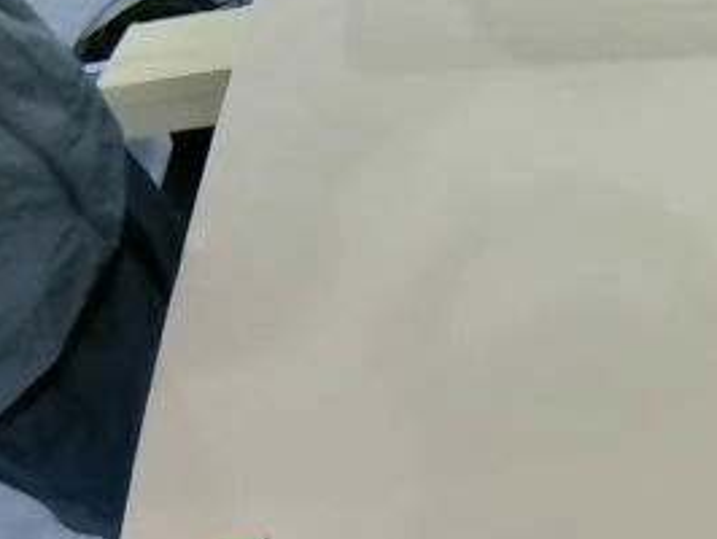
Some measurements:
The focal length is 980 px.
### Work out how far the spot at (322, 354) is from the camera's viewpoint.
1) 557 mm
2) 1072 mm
1)

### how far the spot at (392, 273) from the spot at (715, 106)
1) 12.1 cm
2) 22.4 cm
2)

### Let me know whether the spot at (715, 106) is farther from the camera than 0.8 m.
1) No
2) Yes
1)

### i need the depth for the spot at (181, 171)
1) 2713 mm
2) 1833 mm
2)

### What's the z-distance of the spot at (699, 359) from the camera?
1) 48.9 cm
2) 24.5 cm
1)

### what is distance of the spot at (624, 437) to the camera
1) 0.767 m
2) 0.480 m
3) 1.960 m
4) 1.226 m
2)

